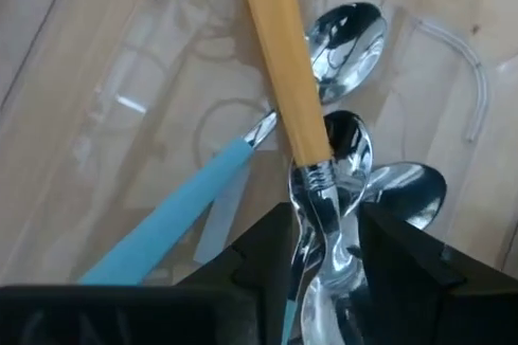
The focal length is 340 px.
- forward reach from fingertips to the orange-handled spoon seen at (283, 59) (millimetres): 24
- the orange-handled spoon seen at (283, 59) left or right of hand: left
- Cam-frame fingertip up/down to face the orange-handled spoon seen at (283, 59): up
